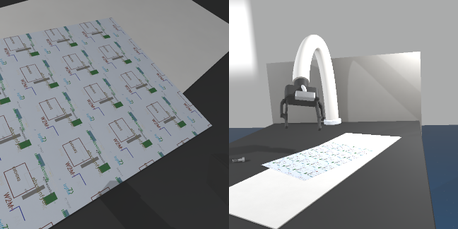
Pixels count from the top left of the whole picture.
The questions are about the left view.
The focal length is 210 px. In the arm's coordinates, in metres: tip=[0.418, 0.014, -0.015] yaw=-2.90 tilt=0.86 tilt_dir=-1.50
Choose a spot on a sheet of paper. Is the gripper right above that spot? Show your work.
Sheet of paper: pixel (59, 120)
Spot straight below the gripper: (79, 202)
Gap right in the picture ~ -0.022 m
Gap up in the picture ~ 0.075 m
Picture right, in the arm's axes = (cos(yaw), sin(yaw)) = (cos(-2.90), sin(-2.90)) = (-0.971, -0.239)
Picture up, in the arm's axes = (-sin(yaw), cos(yaw)) = (0.239, -0.971)
Move = gap right * picture right + gap up * picture up = -0.022 * (-0.971, -0.239) + 0.075 * (0.239, -0.971) = (0.039, -0.068) m
Goal = tip + move = (0.418, 0.014) + (0.039, -0.068) = (0.457, -0.054) m
Length of the move = sqrt(0.039**2 + (-0.068)**2) = 0.078 m
Lined up (within 0.02 m)? 0.078 >= 0.02, so no
